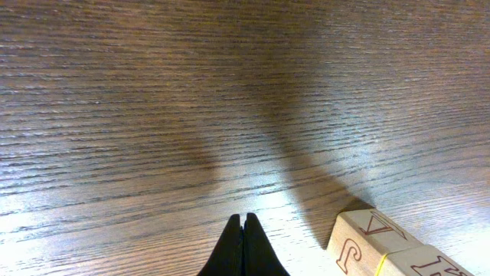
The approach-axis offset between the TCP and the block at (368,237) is 0.016 m.
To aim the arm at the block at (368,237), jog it 0.060 m to the right and 0.023 m down.
